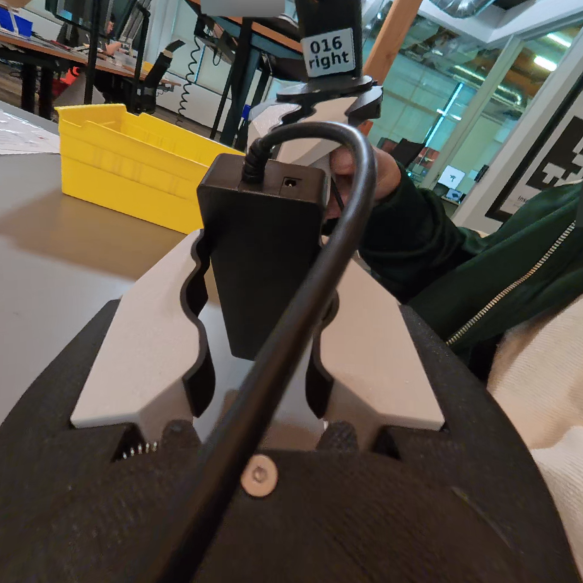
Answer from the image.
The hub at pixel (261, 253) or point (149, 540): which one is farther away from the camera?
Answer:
the hub at pixel (261, 253)
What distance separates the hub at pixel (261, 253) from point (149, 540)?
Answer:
~0.094 metres
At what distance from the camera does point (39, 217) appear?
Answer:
~0.307 metres
